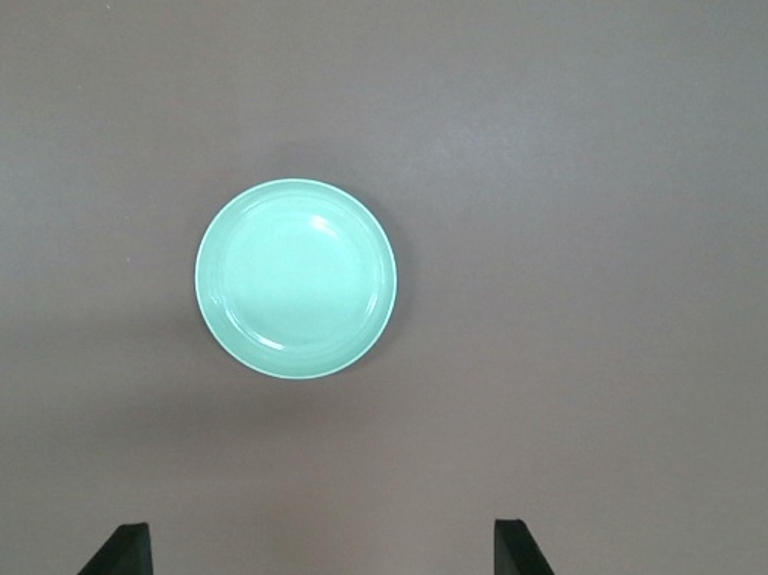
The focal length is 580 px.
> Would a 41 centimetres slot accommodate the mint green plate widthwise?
yes
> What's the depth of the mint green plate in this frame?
59.4 centimetres
